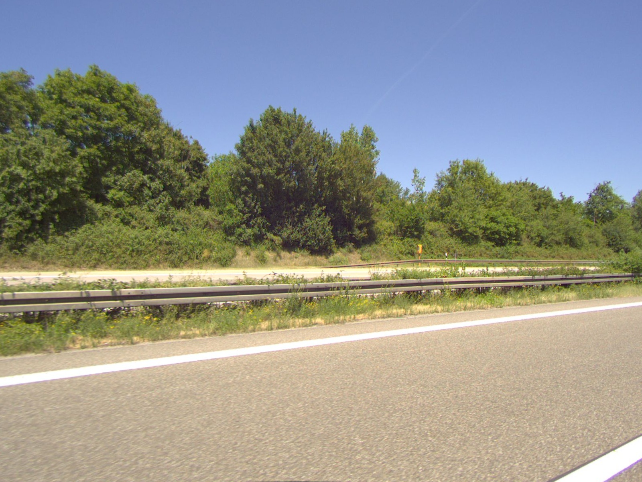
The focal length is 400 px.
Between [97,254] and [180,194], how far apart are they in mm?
13089

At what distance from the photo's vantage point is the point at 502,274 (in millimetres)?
13105

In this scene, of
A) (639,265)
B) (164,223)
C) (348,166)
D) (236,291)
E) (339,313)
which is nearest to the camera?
(236,291)

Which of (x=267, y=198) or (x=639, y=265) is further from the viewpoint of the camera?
(x=267, y=198)

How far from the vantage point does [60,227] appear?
25363 mm

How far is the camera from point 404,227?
4391cm

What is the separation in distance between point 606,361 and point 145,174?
32513 mm

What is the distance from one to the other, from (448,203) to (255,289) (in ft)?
158

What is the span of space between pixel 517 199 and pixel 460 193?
13.2 m

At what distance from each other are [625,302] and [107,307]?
44.6ft

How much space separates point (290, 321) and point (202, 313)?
5.64 ft

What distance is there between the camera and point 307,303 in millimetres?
8549

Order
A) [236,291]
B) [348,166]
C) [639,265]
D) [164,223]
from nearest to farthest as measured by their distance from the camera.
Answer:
[236,291]
[639,265]
[164,223]
[348,166]

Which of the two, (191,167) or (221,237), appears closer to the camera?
(221,237)

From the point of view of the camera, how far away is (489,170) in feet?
193

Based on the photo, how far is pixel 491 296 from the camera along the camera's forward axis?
1143 cm

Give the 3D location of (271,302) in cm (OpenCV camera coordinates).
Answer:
(-107, 126, 842)

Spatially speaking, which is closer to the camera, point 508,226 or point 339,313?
point 339,313

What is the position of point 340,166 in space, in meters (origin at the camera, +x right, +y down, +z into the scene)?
(1.77, -6.63, 36.56)

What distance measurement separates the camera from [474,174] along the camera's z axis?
184 feet

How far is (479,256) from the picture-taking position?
157 ft

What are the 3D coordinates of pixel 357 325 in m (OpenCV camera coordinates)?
(0.67, 1.49, 7.30)

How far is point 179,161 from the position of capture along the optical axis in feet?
123
